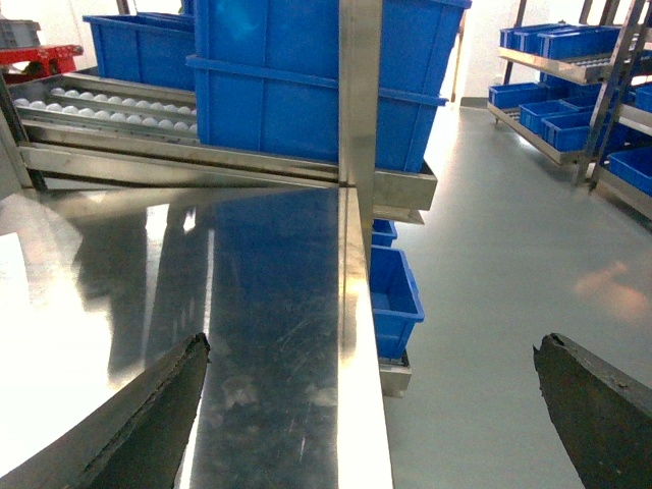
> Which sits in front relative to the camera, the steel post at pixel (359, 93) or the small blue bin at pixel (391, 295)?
the steel post
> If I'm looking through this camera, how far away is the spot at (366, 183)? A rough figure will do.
75 centimeters
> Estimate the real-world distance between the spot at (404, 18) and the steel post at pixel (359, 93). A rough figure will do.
16 centimeters
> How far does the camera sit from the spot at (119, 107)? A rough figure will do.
103 centimeters
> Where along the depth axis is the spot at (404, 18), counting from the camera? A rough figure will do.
69 centimeters
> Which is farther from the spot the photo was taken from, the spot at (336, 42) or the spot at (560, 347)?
the spot at (336, 42)
